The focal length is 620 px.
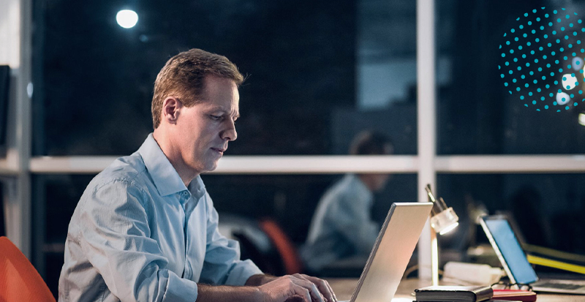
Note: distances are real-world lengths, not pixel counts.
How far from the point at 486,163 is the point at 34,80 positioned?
95.5 inches

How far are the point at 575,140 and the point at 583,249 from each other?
1.80ft

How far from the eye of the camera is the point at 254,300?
1.65 metres

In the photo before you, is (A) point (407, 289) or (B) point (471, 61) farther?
(B) point (471, 61)

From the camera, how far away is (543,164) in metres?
2.97

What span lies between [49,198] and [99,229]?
1930 mm

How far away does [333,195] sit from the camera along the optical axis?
328cm

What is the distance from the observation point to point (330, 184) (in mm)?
3262

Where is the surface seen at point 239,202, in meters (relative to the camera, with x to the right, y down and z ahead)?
(-0.29, 0.28, 3.37)

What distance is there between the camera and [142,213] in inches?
68.8

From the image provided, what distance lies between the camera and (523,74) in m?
3.13

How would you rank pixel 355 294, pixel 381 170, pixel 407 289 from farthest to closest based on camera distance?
pixel 381 170, pixel 407 289, pixel 355 294

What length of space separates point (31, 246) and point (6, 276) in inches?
63.7

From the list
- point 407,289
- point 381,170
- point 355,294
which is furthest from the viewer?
point 381,170

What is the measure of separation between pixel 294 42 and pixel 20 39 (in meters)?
1.44

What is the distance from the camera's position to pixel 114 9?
136 inches

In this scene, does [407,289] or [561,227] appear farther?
[561,227]

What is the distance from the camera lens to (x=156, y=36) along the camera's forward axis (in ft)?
11.1

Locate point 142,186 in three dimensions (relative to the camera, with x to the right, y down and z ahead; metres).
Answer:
(-0.45, 0.11, 1.84)

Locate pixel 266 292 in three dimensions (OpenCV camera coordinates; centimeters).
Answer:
(-7, 38, 168)

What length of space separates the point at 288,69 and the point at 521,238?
4.87ft

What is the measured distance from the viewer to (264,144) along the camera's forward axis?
131 inches

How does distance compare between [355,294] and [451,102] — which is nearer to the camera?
[355,294]
